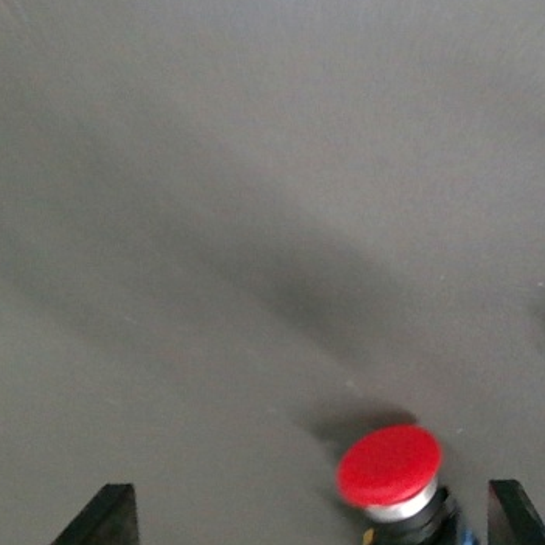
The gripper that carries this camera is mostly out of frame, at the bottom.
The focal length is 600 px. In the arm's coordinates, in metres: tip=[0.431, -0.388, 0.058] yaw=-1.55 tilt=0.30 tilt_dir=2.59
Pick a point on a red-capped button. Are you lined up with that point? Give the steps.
Red-capped button: pixel (395, 461)
Spot straight below the gripper: (355, 397)
Offset right in the image ≈ 0.018 m
Offset up in the image ≈ -0.011 m
Image right, in the arm's axes = (cos(yaw), sin(yaw)) = (cos(-1.55), sin(-1.55)) = (0.021, -1.000)
Image up, in the arm's axes = (-sin(yaw), cos(yaw)) = (1.000, 0.021)
Move = offset right · image right + offset up · image up = 0.018 · (0.021, -1.000) + (-0.011) · (1.000, 0.021) = (-0.011, -0.018) m
New position = tip + move = (0.431, -0.388) + (-0.011, -0.018) = (0.420, -0.406) m
Distance to move = √((-0.011)² + (-0.018)²) = 0.021 m
Lined up (within 0.02 m)? 0.021 ≥ 0.02, so no
